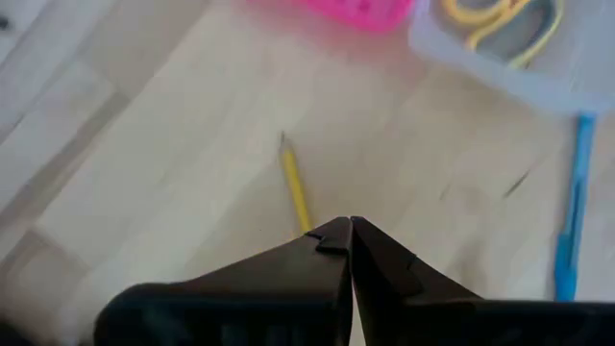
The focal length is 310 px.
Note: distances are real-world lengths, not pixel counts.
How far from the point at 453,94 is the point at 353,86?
6.9cm

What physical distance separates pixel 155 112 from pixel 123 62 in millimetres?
38

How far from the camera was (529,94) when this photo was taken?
8.34 inches

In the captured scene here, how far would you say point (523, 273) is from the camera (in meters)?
0.22

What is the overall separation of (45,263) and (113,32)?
159 millimetres

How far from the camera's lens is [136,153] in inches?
8.06

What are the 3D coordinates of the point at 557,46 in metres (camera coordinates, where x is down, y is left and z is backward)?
(-0.090, -0.171, -0.213)

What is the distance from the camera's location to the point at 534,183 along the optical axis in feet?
0.71

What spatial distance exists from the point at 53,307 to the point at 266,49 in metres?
0.22

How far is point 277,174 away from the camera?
8.25 inches

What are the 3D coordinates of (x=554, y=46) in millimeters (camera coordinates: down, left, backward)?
(-90, -169, -213)

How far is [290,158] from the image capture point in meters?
0.21

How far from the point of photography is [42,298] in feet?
0.67

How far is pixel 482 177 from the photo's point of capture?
216 mm

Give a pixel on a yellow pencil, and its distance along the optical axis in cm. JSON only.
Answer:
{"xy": [291, 183], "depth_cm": 20.9}
